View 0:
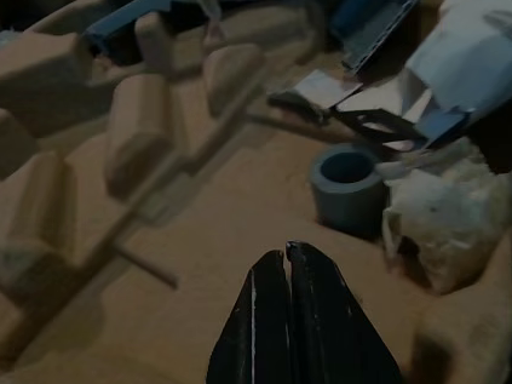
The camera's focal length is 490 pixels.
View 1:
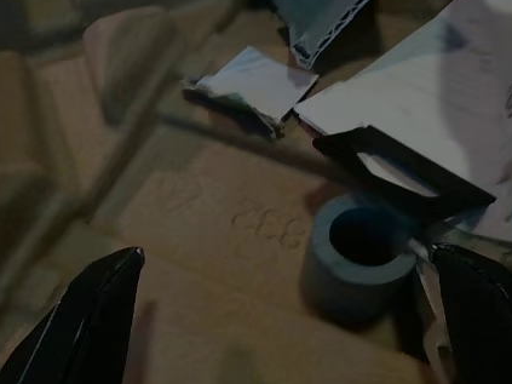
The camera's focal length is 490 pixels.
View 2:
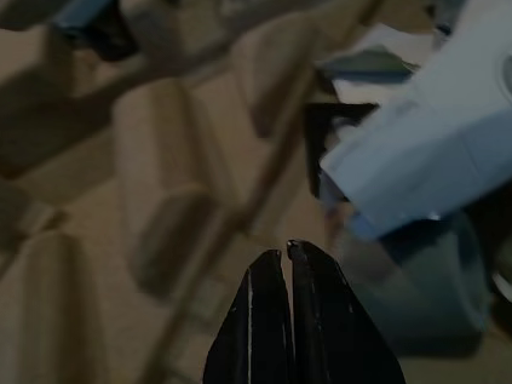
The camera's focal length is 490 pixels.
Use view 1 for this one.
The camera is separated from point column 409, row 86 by 158 millimeters.
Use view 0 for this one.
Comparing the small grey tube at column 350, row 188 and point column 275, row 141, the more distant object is point column 275, row 141.
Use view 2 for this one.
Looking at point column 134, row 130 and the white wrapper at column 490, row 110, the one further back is point column 134, row 130.
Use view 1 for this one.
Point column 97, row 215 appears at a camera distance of 160 millimeters.
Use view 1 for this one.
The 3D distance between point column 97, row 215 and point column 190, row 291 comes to 43 millimeters.
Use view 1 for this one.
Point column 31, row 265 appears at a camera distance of 142 millimeters.
